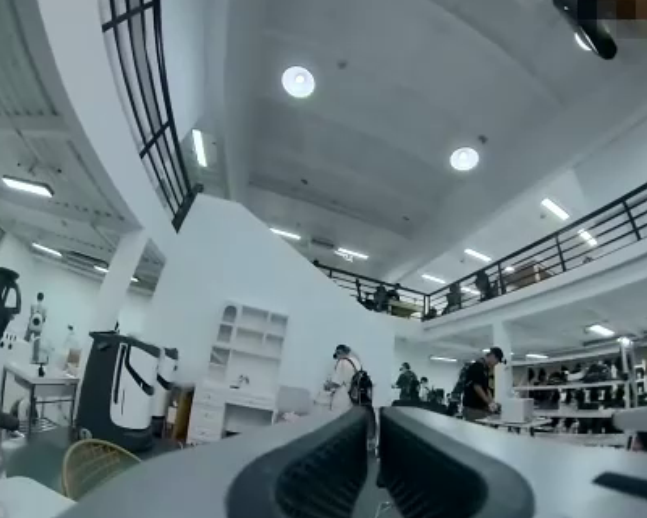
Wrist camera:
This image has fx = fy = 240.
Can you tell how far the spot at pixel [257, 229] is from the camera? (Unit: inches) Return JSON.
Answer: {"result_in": 170}
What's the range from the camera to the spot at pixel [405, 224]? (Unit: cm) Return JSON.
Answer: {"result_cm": 741}
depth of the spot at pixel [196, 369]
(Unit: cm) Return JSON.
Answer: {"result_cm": 305}
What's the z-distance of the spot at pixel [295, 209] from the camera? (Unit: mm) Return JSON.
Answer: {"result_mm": 8082}
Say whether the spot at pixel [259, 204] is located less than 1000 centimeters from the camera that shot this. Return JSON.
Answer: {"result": true}
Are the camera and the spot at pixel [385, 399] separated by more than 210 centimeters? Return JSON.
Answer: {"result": true}
